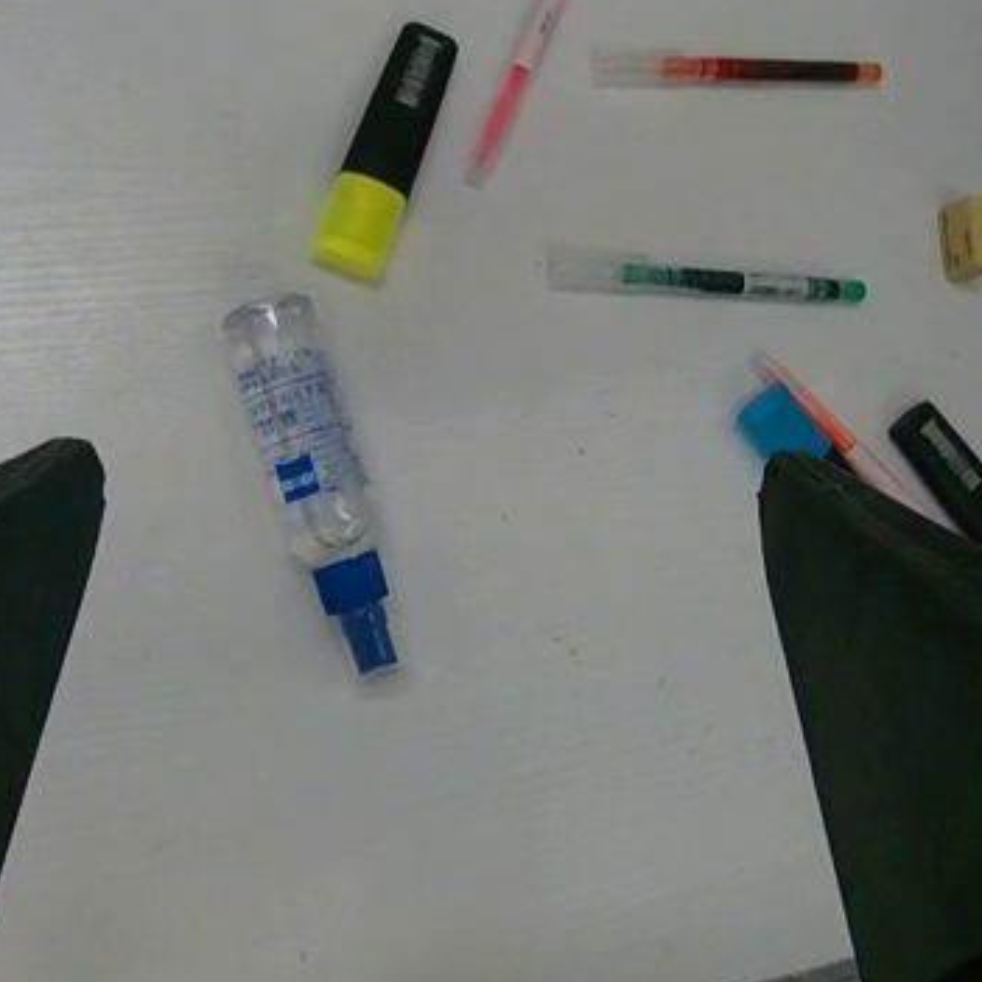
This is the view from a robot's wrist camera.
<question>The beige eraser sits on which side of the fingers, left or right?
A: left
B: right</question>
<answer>B</answer>
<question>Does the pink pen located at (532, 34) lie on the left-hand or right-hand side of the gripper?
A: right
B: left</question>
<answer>A</answer>
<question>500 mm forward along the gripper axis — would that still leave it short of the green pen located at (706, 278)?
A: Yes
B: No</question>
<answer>B</answer>
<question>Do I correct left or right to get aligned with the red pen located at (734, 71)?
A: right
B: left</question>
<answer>A</answer>
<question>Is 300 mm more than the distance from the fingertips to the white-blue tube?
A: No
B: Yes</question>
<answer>B</answer>
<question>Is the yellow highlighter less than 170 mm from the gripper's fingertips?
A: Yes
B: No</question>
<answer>B</answer>
